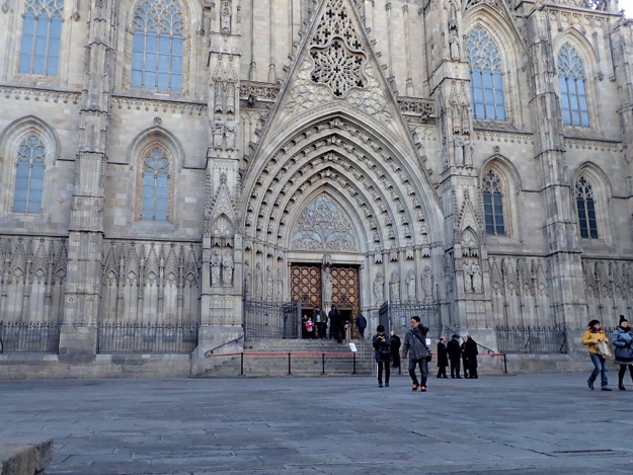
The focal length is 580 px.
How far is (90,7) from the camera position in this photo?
2344cm

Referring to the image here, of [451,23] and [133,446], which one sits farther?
[451,23]

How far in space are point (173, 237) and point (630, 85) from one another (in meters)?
22.8

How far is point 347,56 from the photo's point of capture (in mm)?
26151

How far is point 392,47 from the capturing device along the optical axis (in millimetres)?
27652

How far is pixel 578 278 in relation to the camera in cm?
2525

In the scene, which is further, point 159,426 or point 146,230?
point 146,230

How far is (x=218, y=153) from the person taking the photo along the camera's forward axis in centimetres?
2199

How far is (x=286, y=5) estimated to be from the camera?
26.8 meters

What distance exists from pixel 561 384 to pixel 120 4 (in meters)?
22.3

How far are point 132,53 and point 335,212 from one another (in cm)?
1114

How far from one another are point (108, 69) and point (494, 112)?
17.6m

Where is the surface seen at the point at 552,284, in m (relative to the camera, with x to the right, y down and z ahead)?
(10.37, 2.06, 25.70)

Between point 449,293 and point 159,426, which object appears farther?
point 449,293

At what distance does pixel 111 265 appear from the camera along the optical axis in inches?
863

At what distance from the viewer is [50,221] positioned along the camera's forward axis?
21.8 m

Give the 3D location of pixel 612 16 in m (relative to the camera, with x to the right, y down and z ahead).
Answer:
(14.91, -11.12, 29.89)

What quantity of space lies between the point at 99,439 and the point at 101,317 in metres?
16.9

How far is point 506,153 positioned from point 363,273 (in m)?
8.77

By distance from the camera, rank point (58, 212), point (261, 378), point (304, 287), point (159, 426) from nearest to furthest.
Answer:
point (159, 426), point (261, 378), point (58, 212), point (304, 287)

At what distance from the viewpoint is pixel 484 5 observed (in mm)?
28735

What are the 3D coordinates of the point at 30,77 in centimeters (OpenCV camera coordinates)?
(-1140, -638, 2315)

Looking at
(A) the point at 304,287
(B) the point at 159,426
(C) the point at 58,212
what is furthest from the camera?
(A) the point at 304,287
